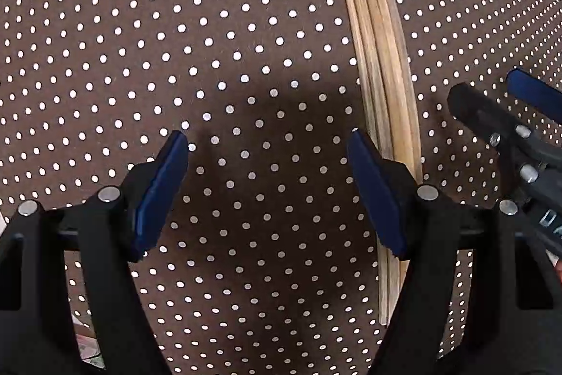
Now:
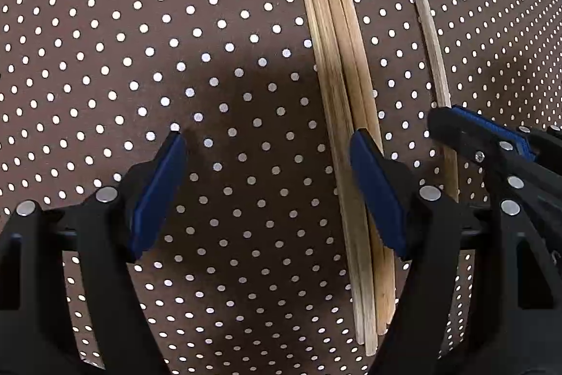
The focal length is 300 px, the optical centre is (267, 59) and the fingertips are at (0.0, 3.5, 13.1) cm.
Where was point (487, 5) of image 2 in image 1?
[496, 14]
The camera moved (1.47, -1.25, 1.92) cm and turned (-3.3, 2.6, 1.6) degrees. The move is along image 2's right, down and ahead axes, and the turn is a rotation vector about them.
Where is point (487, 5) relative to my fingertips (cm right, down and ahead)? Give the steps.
In image 1: (496, 14)
Lens distortion: too large to triangulate
Depth ≈ 16.3 cm
Right of the camera ≈ 15.1 cm
Down from the camera ≈ -3.7 cm
From the fingertips = (right, down, depth) - fingertips = (15.1, -3.7, 16.3) - (0.0, 3.5, 13.1) = (15.1, -7.2, 3.2) cm
Between the fingers? no
